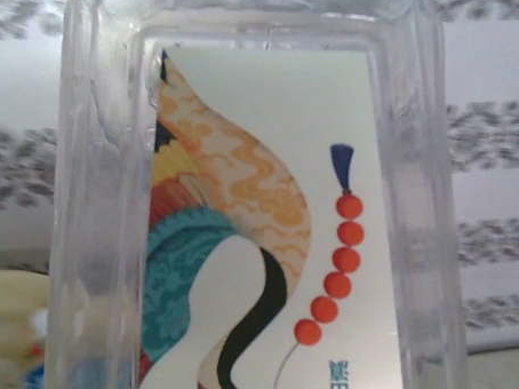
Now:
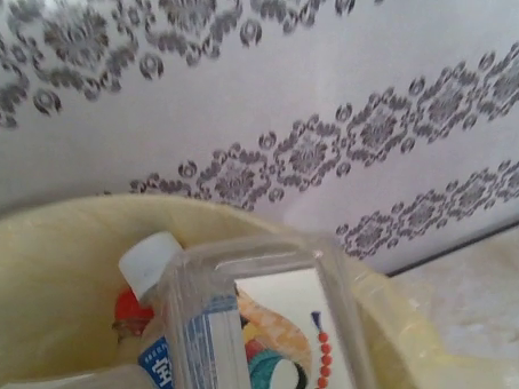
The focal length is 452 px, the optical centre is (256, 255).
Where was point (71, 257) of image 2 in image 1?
[3, 303]
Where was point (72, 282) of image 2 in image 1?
[1, 318]
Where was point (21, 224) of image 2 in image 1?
out of view
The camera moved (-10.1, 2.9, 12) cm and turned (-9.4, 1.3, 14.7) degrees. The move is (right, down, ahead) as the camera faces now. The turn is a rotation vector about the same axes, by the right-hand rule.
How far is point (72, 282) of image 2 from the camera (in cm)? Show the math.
Match in image 1: (1, 318)
Lens distortion: small
Corrected for the turn = (1, 318) rotated by (9.4, -1.3, -14.7) degrees = (8, 308)
Parallax in x = 8 - 72 = -64 px
Pixels from centre = 8 - 256 = -248 px
Depth = (focal length * move right - pixels from centre * move ahead) / parallax = (452 * (-10.1) - (-248) * 12) / (-64) = (-4565.2 - (-2976)) / (-64) = -1589.2 / (-64) = 24.8 cm
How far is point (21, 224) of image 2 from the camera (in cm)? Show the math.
Match in image 1: out of view, so can't triangulate
Estimated depth: about 20.7 cm
